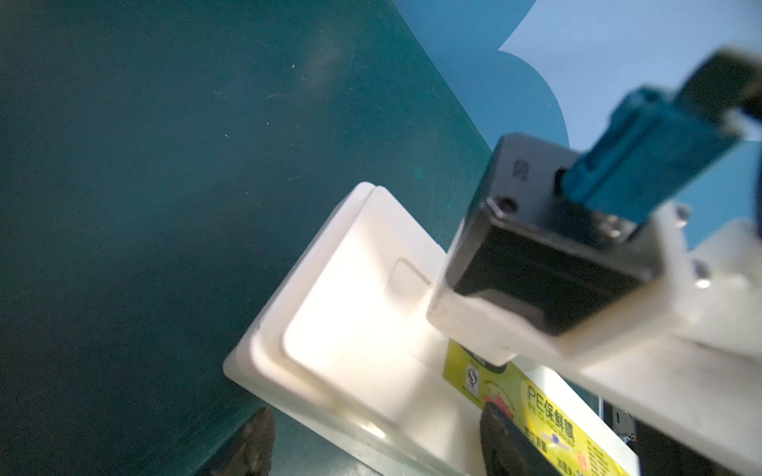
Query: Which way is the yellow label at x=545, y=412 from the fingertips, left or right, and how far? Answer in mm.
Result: 76 mm right.
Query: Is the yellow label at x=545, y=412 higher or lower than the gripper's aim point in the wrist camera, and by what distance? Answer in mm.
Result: Roughly 25 mm down.
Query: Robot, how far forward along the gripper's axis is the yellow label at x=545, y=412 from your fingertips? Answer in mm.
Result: 15 mm forward.
